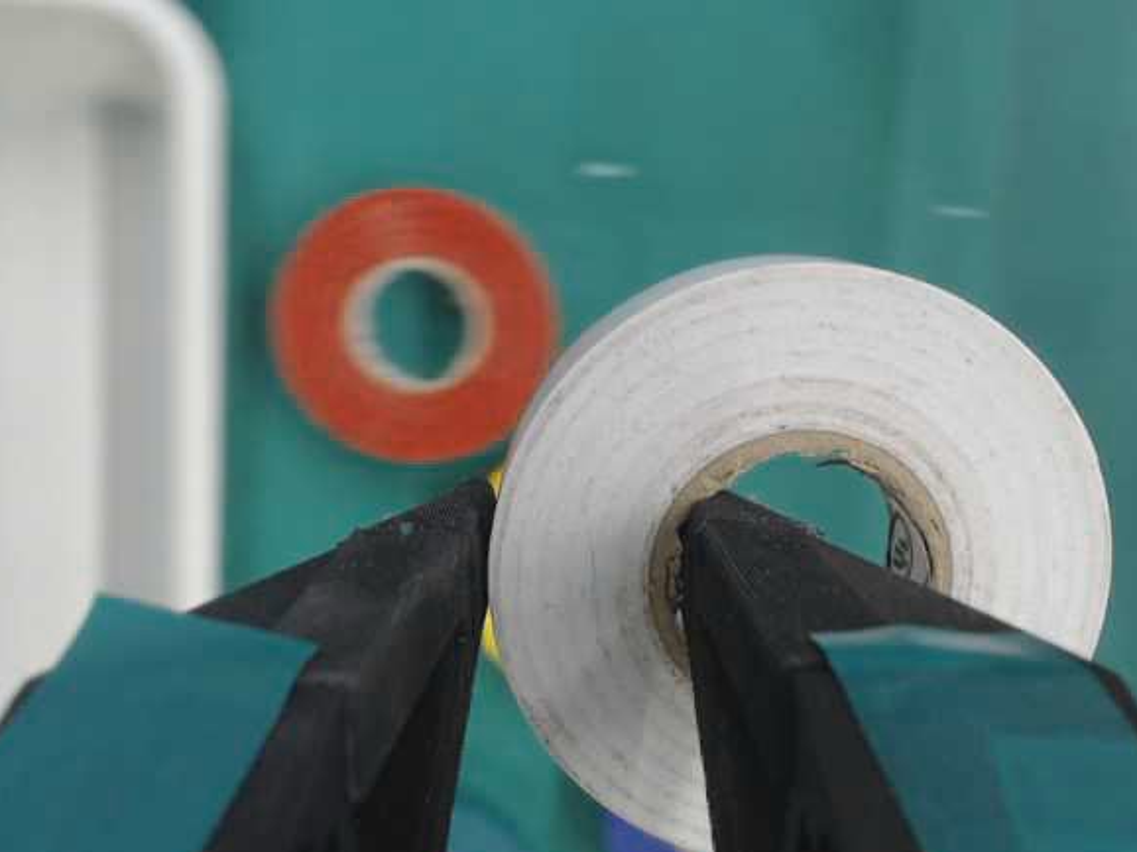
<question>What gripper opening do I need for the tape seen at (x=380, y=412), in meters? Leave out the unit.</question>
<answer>0.077</answer>
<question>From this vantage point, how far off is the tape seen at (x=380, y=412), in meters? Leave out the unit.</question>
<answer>0.346</answer>
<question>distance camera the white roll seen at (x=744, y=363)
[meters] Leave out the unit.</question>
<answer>0.143</answer>
